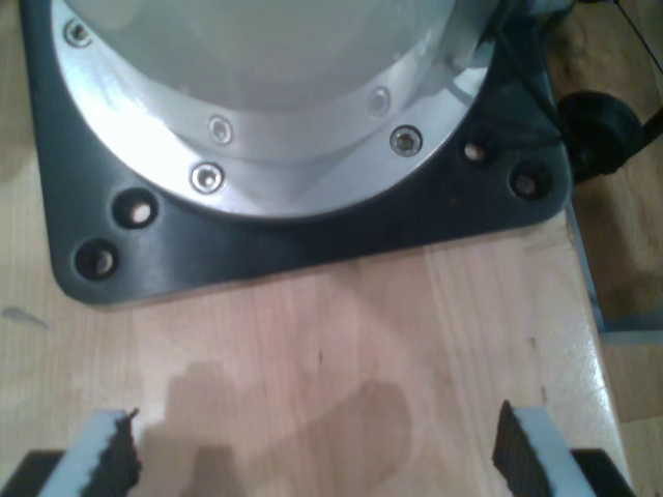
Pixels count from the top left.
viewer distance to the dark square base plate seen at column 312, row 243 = 17.4 centimetres
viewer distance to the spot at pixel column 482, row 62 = 16.9 centimetres
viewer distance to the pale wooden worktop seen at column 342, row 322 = 17.5 centimetres
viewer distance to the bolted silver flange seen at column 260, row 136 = 15.9 centimetres
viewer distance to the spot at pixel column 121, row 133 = 16.6 centimetres
